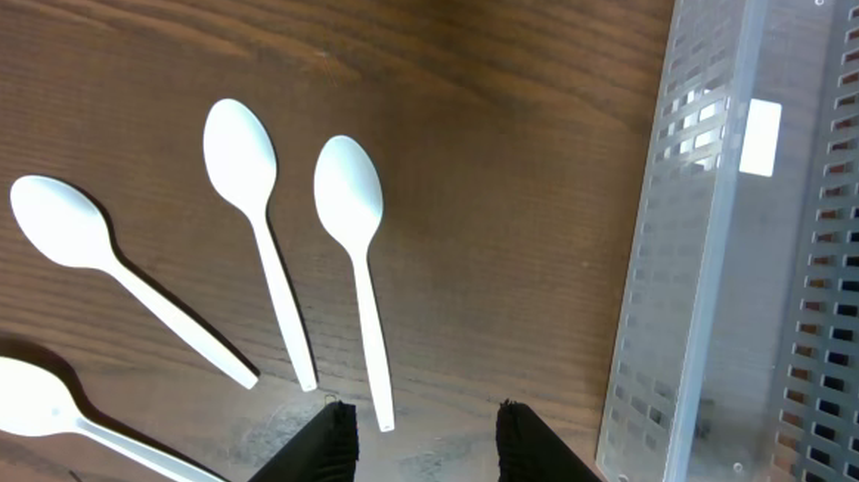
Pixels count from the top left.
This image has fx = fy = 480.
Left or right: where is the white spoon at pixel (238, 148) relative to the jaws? left
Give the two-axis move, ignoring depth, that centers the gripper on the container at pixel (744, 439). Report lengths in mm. right 201, down 158
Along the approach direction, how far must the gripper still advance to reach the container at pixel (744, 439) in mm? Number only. 144
